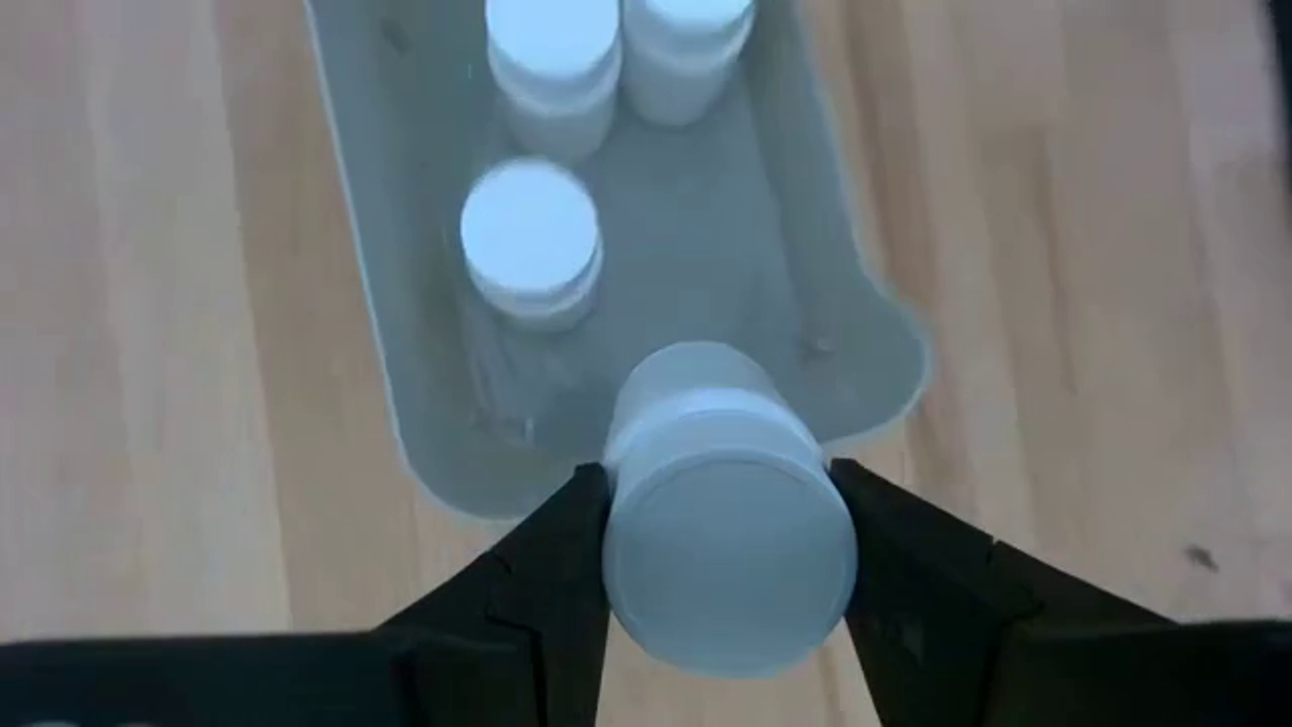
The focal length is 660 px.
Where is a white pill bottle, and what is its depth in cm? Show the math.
Position in the image: (721, 522)
Opposite edges: (610, 509), (846, 509)
Apparent size = 846 − 610 = 236 px
Real size ≈ 3.1 cm
Depth = focal length × real size / apparent size = 660 × 3.1 / 236 = 8.7 cm
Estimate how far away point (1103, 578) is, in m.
0.258
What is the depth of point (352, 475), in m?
0.234
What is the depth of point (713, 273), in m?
0.249
